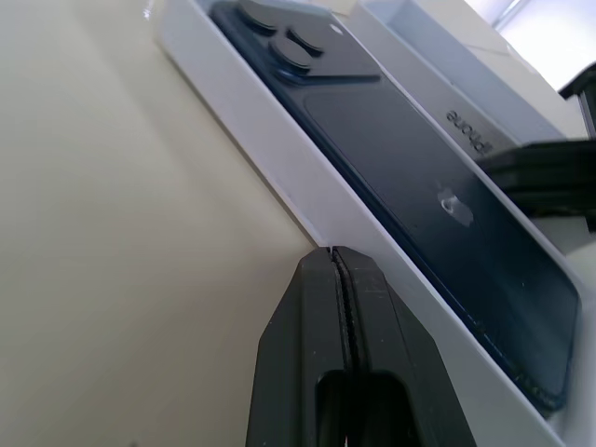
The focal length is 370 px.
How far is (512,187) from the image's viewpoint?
0.162 m

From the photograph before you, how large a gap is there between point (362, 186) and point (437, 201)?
31mm

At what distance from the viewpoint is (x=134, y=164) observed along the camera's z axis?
0.333 feet

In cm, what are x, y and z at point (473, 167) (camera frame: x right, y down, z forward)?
(7.1, -2.3, 15.0)

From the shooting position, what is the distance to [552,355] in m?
0.099

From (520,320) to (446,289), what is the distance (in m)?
0.028

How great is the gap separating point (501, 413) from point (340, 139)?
7.9 cm

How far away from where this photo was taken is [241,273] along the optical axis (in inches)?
3.92

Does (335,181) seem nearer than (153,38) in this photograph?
Yes

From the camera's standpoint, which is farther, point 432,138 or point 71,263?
point 432,138

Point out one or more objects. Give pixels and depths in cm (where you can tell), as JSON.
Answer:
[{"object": "phone", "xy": [400, 158]}, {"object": "white box", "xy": [260, 122], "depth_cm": 10.4}]

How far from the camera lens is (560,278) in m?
0.134

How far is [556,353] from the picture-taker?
0.101 meters

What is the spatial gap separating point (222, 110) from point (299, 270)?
59 mm

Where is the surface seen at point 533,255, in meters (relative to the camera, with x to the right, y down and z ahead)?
(0.085, 0.012, 0.133)

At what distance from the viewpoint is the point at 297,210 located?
0.344ft

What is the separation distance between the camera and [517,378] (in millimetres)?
85

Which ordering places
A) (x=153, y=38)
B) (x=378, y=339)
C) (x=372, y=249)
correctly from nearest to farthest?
(x=378, y=339) → (x=372, y=249) → (x=153, y=38)
